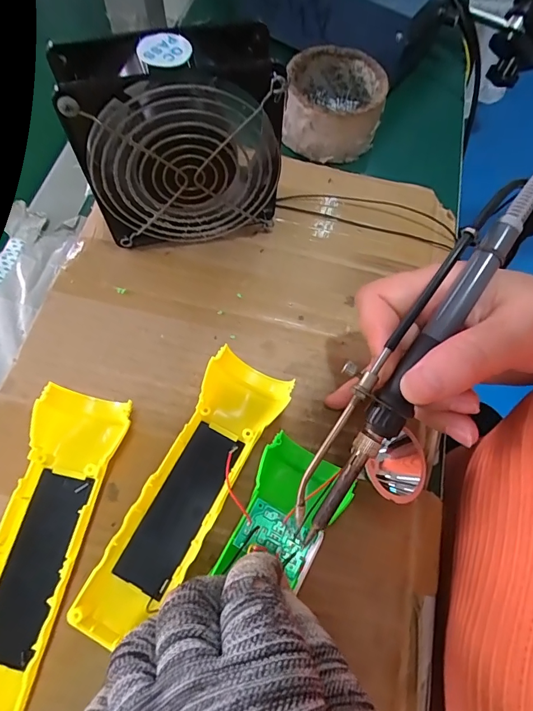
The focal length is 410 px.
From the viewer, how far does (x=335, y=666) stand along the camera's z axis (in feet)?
0.51

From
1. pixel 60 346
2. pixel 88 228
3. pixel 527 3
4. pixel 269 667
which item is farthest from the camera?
pixel 527 3

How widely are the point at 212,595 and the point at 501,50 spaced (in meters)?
0.54

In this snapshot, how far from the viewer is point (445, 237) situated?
13.05 inches

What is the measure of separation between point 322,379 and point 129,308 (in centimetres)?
14.4

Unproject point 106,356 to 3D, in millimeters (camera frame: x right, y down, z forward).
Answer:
(-106, 1, 275)

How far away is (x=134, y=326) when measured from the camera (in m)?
0.28

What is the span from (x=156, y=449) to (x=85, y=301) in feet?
0.39

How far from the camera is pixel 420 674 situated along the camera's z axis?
221 mm

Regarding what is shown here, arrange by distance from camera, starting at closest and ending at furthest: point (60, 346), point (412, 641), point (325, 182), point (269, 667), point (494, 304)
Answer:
1. point (269, 667)
2. point (494, 304)
3. point (412, 641)
4. point (60, 346)
5. point (325, 182)

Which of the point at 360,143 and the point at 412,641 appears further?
the point at 360,143

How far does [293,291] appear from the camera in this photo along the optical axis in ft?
0.99

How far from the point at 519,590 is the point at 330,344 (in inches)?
6.61

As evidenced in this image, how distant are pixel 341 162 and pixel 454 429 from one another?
0.857 feet

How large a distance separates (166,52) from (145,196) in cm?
7.9

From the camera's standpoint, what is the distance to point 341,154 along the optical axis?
1.180ft

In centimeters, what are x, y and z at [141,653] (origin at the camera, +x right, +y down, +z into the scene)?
(-4.5, 10.7, 14.9)

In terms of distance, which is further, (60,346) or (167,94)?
(60,346)

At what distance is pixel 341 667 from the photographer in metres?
0.15

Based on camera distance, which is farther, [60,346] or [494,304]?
[60,346]

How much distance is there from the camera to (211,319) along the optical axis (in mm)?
292

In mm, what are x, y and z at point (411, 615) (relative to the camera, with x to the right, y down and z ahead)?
(81, 145, 231)

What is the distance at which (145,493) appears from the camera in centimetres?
22.5
